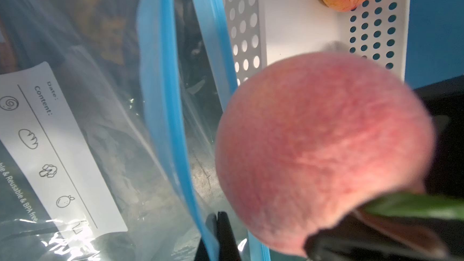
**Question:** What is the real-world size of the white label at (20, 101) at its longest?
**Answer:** 12.7cm

